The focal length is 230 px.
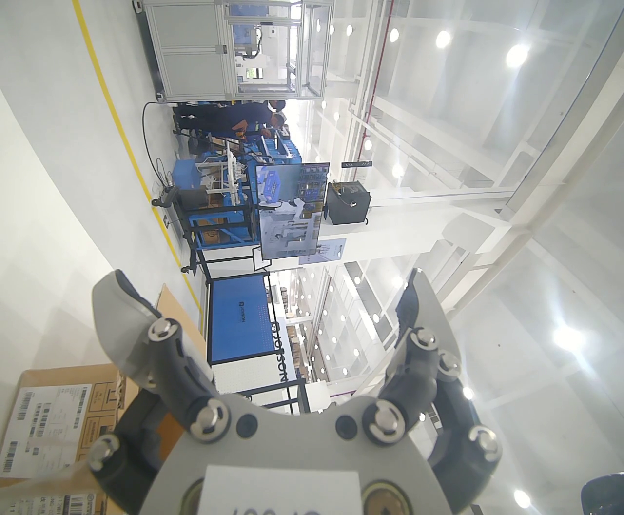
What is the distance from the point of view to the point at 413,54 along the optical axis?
6.199 m

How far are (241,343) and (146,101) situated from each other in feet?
10.286

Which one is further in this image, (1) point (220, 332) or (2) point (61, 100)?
(1) point (220, 332)

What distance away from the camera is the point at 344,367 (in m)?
9.234

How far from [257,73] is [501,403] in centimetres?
1064.6

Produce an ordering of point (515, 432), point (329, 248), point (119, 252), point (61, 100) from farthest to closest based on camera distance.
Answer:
point (515, 432)
point (329, 248)
point (119, 252)
point (61, 100)

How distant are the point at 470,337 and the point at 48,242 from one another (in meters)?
9.663

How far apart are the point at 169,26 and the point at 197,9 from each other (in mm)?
318

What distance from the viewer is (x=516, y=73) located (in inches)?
175.69

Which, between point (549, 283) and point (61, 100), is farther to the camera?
point (549, 283)

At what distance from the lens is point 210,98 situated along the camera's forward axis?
268.0 centimetres

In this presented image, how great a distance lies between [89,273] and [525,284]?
28.160 feet

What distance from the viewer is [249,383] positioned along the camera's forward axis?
3074 millimetres

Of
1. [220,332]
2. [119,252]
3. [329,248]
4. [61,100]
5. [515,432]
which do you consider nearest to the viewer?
[61,100]

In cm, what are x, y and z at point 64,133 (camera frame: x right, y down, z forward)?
(-125.9, -68.7, 114.6)

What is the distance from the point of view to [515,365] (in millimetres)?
6514

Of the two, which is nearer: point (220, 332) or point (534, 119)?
point (220, 332)

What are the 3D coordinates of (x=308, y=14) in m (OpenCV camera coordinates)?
(0.107, -2.616, 2.306)

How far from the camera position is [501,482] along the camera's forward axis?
21.702 feet

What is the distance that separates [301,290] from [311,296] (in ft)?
1.498

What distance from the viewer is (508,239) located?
16.517ft

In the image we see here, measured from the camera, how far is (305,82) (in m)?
2.985

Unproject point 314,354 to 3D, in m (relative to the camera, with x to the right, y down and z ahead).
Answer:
(0.641, 3.717, 9.345)
